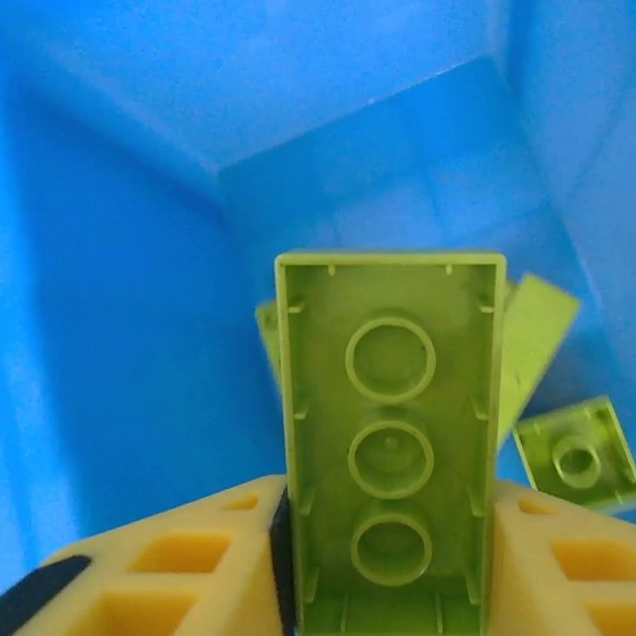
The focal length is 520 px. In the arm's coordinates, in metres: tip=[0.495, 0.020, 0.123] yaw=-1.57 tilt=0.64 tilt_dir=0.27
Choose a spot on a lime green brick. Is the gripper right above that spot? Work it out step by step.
Lime green brick: pixel (391, 444)
Where the gripper would land: (389, 504)
Offset right in the picture ≈ 0.003 m
Offset up in the picture ≈ 0.012 m
Picture right, in the arm's axes = (cos(yaw), sin(yaw)) = (cos(-1.57), sin(-1.57)) = (0.001, -1.000)
Picture up, in the arm's axes = (-sin(yaw), cos(yaw)) = (1.000, 0.001)
Move = offset right · picture right + offset up · picture up = 0.003 · (0.001, -1.000) + 0.012 · (1.000, 0.001) = (0.012, -0.003) m
Target = tip + move = (0.495, 0.020) + (0.012, -0.003) = (0.507, 0.017) m
Distance to move = √(0.012² + (-0.003)²) = 0.012 m
Lined up (within 0.02 m)? 0.012 < 0.02, so yes
